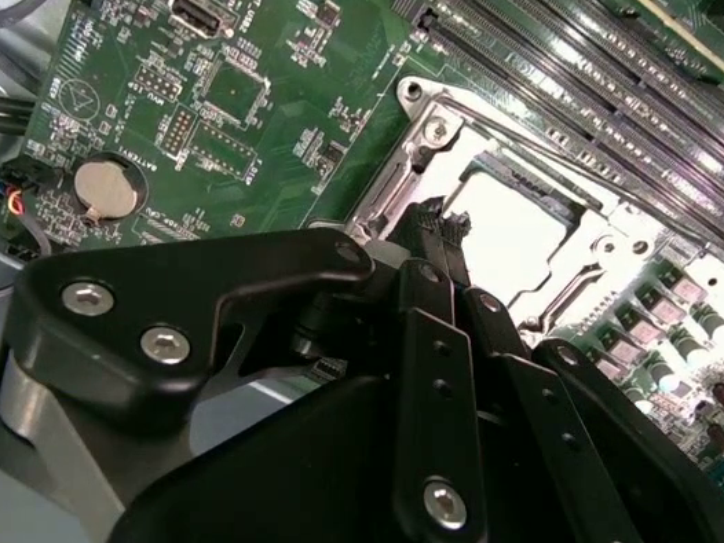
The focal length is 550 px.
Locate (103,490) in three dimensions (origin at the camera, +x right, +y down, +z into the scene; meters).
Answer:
(-0.031, 0.026, 0.067)

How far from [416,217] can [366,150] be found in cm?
3.4

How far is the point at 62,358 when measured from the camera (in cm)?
7.0

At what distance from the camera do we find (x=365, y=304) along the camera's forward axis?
114 millimetres

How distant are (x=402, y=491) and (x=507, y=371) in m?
0.04

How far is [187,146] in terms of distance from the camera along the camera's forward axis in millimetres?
175

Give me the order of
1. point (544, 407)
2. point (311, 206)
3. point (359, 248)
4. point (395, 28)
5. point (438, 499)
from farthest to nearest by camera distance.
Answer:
point (311, 206), point (395, 28), point (359, 248), point (544, 407), point (438, 499)

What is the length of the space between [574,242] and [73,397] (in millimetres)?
151

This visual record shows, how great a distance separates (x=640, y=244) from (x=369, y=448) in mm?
146

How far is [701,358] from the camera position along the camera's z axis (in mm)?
192

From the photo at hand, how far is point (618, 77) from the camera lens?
0.510 ft

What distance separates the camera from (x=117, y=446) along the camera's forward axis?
0.07m

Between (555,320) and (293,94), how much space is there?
11.7cm

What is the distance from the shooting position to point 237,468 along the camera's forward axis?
0.219ft

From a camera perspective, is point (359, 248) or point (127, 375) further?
point (359, 248)

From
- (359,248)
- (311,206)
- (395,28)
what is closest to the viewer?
(359,248)

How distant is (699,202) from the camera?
0.565 feet

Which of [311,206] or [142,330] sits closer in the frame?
[142,330]

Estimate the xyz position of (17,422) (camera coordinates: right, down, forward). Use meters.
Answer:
(-0.048, 0.021, 0.078)

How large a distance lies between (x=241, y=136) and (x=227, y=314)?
9.8 centimetres

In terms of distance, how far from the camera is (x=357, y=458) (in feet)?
0.25

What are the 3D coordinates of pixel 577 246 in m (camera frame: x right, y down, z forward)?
(0.071, -0.008, 0.176)

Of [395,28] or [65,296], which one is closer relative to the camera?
[65,296]
